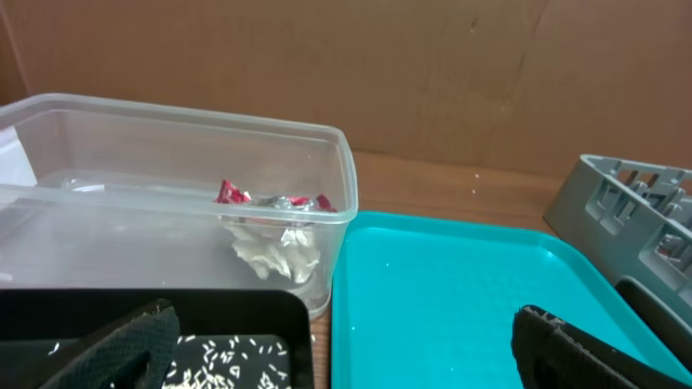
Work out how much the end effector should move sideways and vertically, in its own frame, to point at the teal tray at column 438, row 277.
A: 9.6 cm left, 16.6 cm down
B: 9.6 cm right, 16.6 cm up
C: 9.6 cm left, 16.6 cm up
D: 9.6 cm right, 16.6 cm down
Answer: D
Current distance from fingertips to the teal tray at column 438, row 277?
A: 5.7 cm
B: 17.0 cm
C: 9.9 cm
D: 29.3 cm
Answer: D
